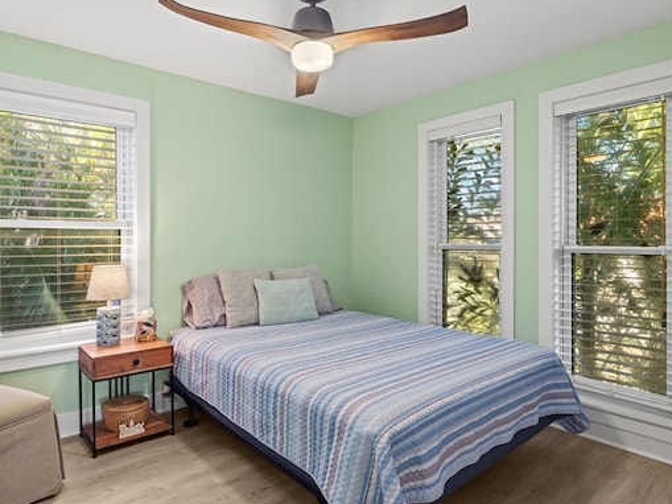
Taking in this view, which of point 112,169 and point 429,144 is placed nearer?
point 112,169

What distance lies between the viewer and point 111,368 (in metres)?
2.65

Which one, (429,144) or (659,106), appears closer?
(659,106)

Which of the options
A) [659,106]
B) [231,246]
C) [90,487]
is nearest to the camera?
[90,487]

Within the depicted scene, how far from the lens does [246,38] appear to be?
2.78m

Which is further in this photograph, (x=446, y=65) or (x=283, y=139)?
(x=283, y=139)

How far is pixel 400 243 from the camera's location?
4170 millimetres

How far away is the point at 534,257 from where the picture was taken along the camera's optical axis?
129 inches

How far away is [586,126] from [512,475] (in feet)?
7.55

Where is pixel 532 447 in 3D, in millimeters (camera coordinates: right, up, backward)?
(1233, -1232, -2877)

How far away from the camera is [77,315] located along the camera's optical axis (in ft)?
9.97

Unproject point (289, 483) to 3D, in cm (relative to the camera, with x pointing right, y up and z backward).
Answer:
(-25, -124, -240)

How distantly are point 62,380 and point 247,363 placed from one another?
4.71 feet

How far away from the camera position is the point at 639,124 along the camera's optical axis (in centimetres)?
287

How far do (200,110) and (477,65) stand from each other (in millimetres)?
2148

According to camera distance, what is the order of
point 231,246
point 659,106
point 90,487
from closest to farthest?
point 90,487 < point 659,106 < point 231,246

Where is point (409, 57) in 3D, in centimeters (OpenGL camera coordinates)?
(52, 137, -310)

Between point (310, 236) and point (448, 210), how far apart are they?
130cm

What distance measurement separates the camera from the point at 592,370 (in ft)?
10.2

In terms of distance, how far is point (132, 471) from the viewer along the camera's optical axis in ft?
8.07

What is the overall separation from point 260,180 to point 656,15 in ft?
9.55

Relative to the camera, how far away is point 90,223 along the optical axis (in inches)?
119

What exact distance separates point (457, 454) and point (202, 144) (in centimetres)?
284
